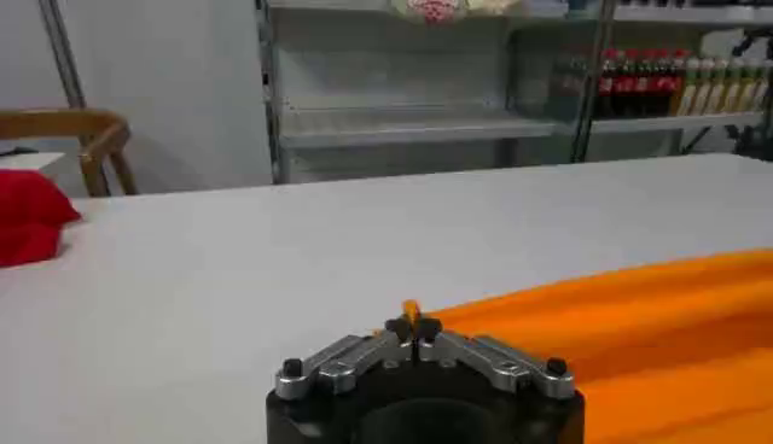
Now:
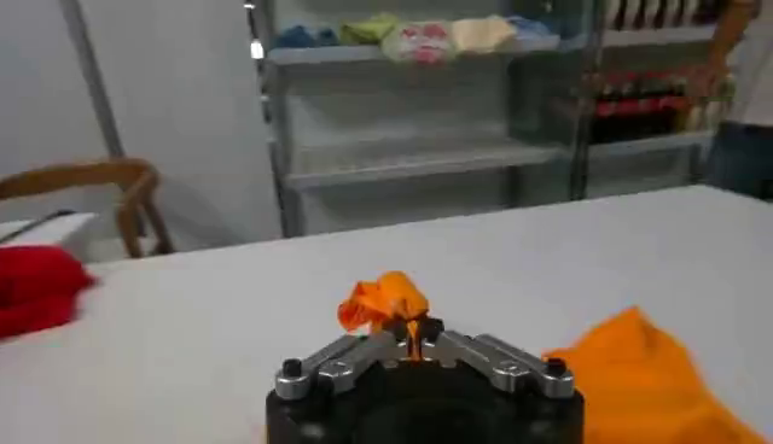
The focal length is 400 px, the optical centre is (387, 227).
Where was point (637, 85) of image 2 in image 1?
[638, 62]
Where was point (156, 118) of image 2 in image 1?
[127, 67]
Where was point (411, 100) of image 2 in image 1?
[408, 65]
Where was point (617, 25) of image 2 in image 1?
[626, 1]
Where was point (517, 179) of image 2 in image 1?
[511, 152]
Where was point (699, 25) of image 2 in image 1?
[701, 6]
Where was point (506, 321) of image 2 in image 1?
[585, 266]
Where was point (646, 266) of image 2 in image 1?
[708, 219]
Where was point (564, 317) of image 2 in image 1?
[646, 264]
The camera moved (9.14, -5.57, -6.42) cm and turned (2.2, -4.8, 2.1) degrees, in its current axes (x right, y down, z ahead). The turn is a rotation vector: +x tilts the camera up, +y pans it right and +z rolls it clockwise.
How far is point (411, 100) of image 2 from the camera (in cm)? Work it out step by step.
In image 1: (408, 65)
Lens distortion: small
With the camera's turn undone = (408, 65) rotated by (-2.2, 4.8, -2.1) degrees = (436, 80)
Disparity in x = 436 - 411 = 25 px
Pixels from centre = 436 - 387 = 49 px
Depth = (focal length × move right - pixels from centre × move ahead) / disparity = (400 × 9.14 - 49 × (-6.42)) / 25 = (3656 - (-314.58)) / 25 = 3970.58 / 25 = 158.8 cm
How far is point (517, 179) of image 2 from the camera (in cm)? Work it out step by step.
In image 1: (511, 152)
Lens distortion: small
With the camera's turn undone = (511, 152) rotated by (-2.2, 4.8, -2.1) degrees = (545, 161)
Disparity in x = 545 - 517 = 28 px
Pixels from centre = 545 - 387 = 158 px
Depth = (focal length × move right - pixels from centre × move ahead) / disparity = (400 × 9.14 - 158 × (-6.42)) / 28 = (3656 - (-1014.36)) / 28 = 4670.36 / 28 = 166.8 cm
